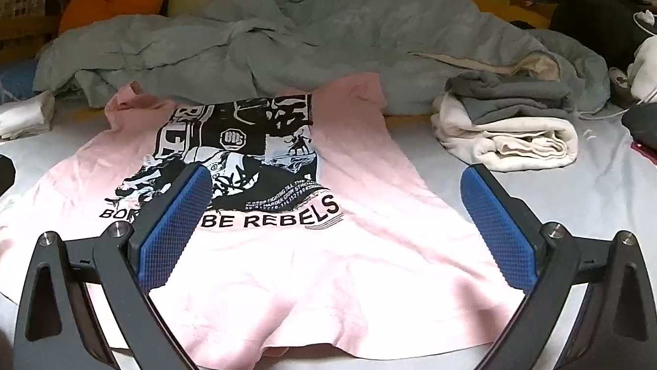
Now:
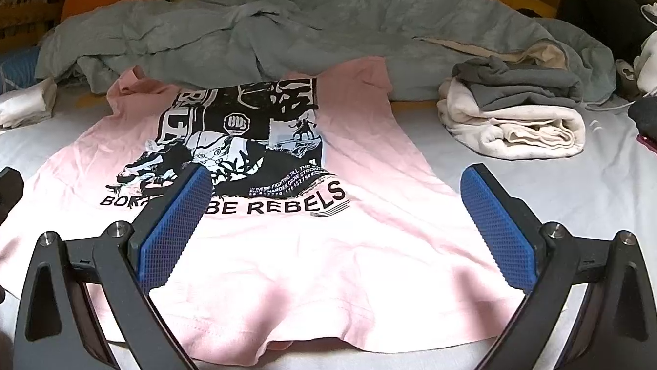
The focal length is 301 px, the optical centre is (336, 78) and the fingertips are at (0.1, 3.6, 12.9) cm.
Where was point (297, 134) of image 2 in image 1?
[293, 149]
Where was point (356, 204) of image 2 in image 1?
[349, 217]
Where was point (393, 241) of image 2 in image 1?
[384, 252]
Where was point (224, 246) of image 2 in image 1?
[221, 258]
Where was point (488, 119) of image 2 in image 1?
[480, 132]
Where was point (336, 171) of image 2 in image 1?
[330, 185]
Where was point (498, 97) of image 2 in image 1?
[490, 110]
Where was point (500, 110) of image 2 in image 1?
[492, 123]
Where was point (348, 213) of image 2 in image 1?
[342, 226]
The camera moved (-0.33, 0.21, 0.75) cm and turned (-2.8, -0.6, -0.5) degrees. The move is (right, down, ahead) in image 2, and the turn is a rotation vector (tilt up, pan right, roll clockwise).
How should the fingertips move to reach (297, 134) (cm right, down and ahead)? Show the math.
Match in image 1: (293, 149)
Lens distortion: small
With the camera's turn undone = (293, 149) rotated by (2.8, 0.6, 0.5) degrees = (296, 133)
Disparity in x = 296 - 297 = -1 px, too small to triangulate
Estimated depth ≈ 37.3 cm
Right of the camera = (x - centre x) × depth / focal length = (297 - 336) × 37.3 / 301 = -4.8 cm
Down from the camera = (y - centre y) × depth / focal length = (134 - 78) × 37.3 / 301 = 6.9 cm
From the fingertips = (right, down, depth) - fingertips = (-4.8, 6.9, 37.3) - (0.1, 3.6, 12.9) = (-4.9, 3.3, 24.4) cm
Is that point where the fingertips would close? no
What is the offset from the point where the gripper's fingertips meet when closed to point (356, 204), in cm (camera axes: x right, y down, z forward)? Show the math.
Match in image 1: (349, 217)
Lens distortion: small
With the camera's turn undone = (349, 217) rotated by (2.8, 0.6, 0.5) degrees = (351, 200)
Disparity in x = 351 - 356 = -5 px, too small to triangulate
Estimated depth ≈ 21.4 cm
Right of the camera ≈ 1.5 cm
Down from the camera ≈ 9.5 cm
From the fingertips = (right, down, depth) - fingertips = (1.5, 9.5, 21.4) - (0.1, 3.6, 12.9) = (1.4, 5.9, 8.5) cm
Is that point where the fingertips would close? no
